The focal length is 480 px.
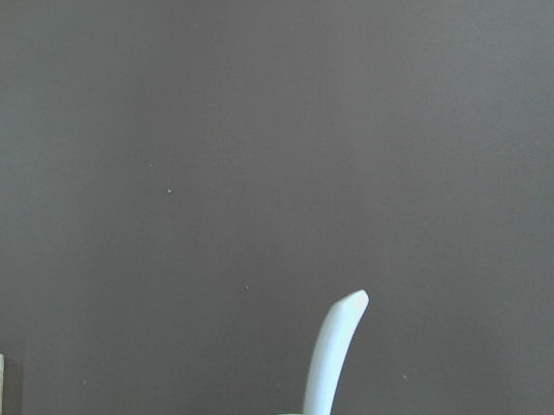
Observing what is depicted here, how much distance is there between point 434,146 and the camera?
30.5 cm

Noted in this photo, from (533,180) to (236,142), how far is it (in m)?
0.194

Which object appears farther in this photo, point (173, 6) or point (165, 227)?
point (173, 6)

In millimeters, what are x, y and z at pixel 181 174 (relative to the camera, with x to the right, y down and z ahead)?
(-71, -25, 351)

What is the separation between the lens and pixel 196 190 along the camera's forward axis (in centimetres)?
34.3

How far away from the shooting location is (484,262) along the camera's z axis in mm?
276

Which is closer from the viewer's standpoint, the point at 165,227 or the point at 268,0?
the point at 165,227

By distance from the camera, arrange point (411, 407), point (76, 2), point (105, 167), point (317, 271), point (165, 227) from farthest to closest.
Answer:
point (76, 2) > point (105, 167) > point (165, 227) > point (317, 271) > point (411, 407)

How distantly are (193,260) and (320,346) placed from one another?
0.551 ft

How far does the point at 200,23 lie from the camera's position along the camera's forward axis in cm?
39.0

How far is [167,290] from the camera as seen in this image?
0.326m

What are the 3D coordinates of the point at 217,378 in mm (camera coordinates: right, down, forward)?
(-37, 108, 298)

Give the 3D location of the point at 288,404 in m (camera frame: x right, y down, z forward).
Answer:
(0.007, 0.117, 0.281)

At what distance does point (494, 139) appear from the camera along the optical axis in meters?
0.296

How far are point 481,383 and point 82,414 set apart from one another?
25.1 centimetres

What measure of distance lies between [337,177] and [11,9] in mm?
380

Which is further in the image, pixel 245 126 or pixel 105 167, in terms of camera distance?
pixel 105 167

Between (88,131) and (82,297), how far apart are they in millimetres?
136

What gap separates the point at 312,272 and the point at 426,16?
0.641 feet

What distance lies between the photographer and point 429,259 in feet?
0.934

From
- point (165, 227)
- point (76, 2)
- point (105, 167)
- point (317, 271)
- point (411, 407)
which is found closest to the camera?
point (411, 407)

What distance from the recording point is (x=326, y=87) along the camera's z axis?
1.113 feet

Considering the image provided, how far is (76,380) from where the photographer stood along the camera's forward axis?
32.4cm
